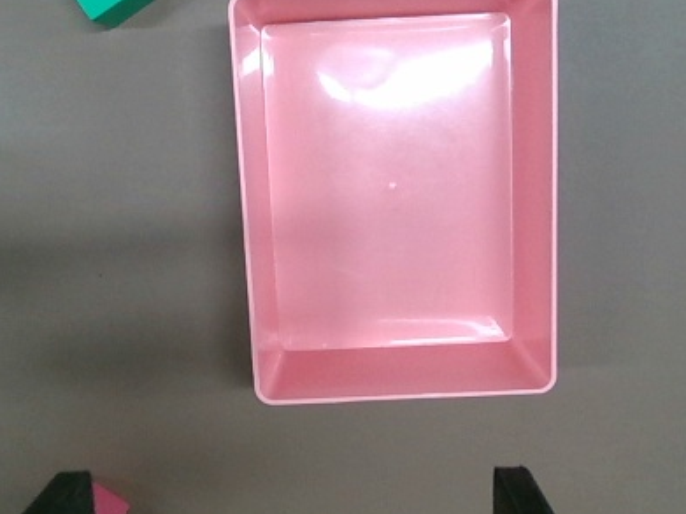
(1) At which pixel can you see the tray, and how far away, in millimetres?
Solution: (246, 211), 532 millimetres
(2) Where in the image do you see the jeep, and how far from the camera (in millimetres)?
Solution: Jeep not visible.
